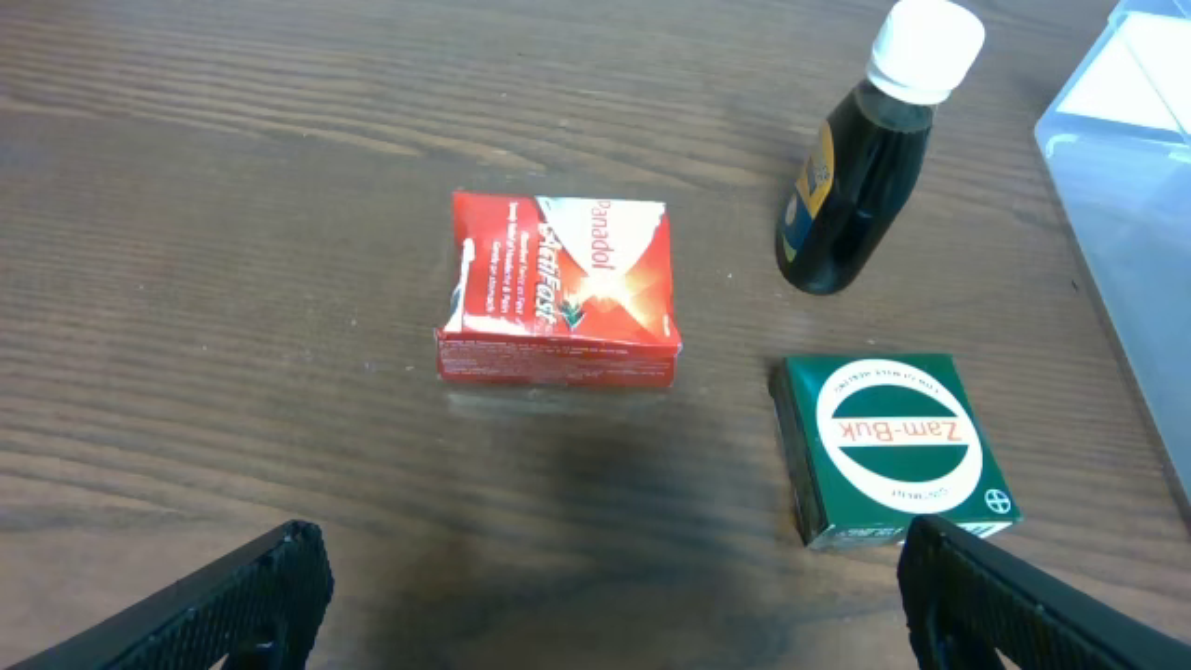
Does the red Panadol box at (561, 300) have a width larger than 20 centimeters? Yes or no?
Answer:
No.
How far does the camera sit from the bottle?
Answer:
The bottle is at a depth of 21.9 centimeters.
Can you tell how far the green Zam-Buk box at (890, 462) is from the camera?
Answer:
From the viewpoint of this photo, the green Zam-Buk box at (890, 462) is 19.6 centimeters away.
